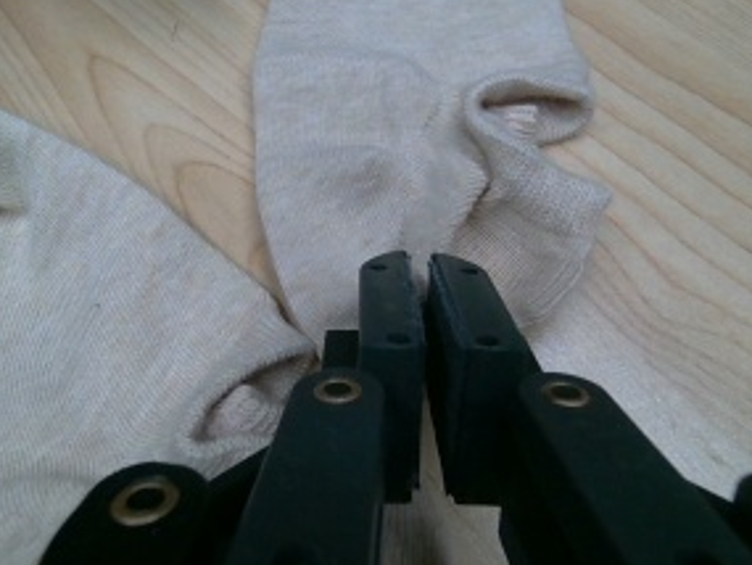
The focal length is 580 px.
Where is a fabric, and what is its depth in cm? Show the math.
Pixel: (420, 64)
Edge pixels: (257, 156), (573, 132)
Span in pixels = √((573 - 257)² + (156 - 132)²) = 317 px
Real span ≈ 7.5 cm
Distance from the camera = focal length · real span / span in pixels = 580 · 7.5 / 317 = 13.7 cm
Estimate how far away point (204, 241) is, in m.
0.126
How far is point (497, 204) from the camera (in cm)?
11.1
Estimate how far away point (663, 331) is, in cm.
11.8
